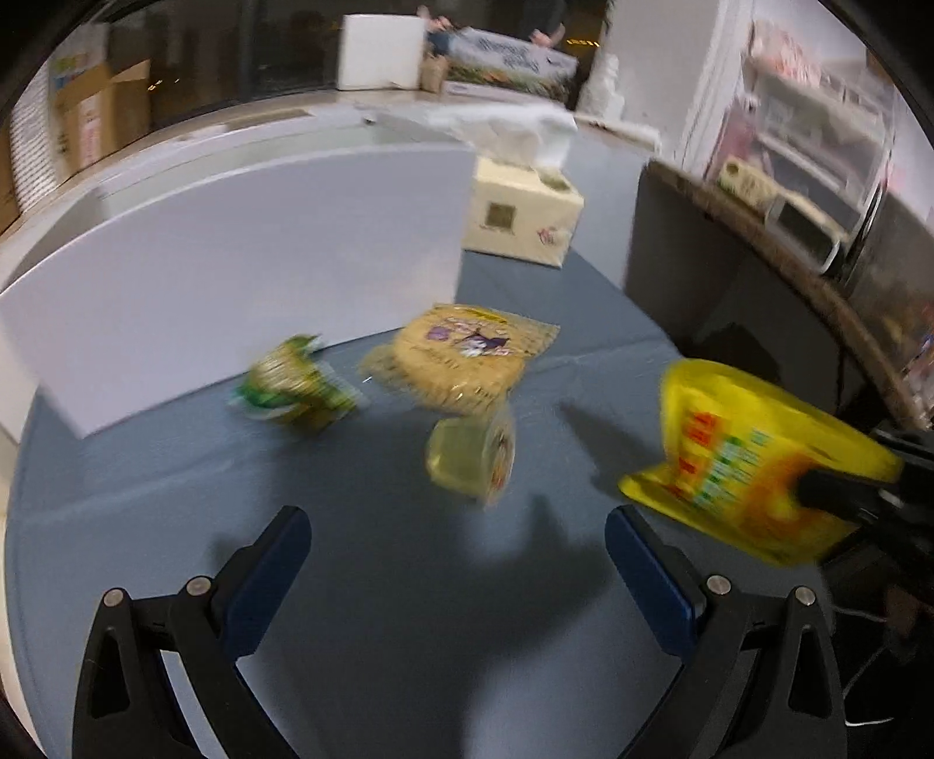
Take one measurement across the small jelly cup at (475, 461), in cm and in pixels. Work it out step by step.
Physical size ≈ 4.1 cm
Opposite edges: (461, 416), (489, 504)
Apparent size = √((489 − 461)² + (504 − 416)²) = 92 px
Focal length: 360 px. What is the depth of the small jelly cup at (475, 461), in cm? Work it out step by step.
Distance = focal length × physical size ÷ apparent size = 360 × 4.1 ÷ 92 = 16.0 cm
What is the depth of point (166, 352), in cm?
14.7
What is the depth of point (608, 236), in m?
0.56
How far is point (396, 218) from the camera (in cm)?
16.7
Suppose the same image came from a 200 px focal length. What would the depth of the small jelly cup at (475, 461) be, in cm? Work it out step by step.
Distance = focal length × physical size ÷ apparent size = 200 × 4.1 ÷ 92 = 8.9 cm
